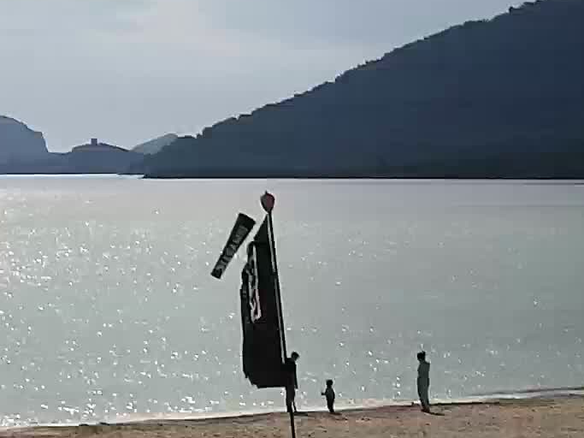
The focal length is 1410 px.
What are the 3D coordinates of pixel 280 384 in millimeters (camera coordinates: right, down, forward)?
(-160, 2271, 19419)

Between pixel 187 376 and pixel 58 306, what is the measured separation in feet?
89.8

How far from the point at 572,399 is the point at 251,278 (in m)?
20.8

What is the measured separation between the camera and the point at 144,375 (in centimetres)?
4874

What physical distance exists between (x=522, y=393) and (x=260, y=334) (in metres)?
24.3

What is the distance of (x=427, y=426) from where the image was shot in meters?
31.6

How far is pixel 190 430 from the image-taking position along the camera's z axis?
32678 millimetres

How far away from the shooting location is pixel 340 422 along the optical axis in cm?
3301

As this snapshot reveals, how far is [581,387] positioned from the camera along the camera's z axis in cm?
4340

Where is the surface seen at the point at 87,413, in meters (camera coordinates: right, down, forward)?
(-5.83, 5.57, 39.98)

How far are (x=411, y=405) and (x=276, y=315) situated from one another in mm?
17755

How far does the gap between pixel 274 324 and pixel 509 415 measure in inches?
615

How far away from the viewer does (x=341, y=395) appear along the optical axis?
42.7 m

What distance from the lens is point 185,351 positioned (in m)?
55.8

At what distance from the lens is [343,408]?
124ft

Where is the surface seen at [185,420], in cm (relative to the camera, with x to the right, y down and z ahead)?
(-274, 517, 3610)

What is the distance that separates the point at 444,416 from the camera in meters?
33.7
